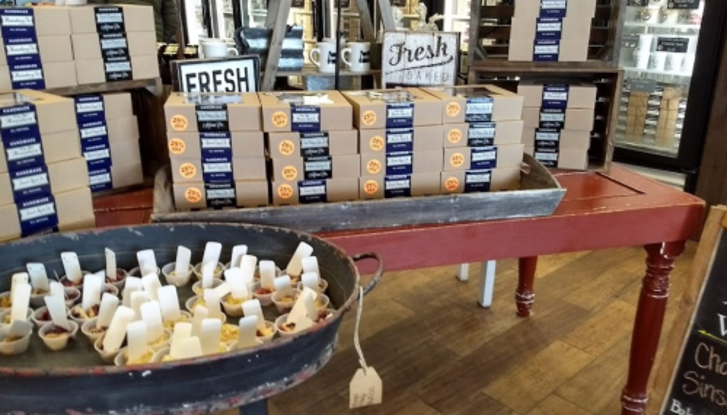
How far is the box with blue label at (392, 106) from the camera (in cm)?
150.8
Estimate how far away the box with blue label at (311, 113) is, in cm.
145.8
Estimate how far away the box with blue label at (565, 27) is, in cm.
185.8
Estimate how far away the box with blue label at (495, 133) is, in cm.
158.4
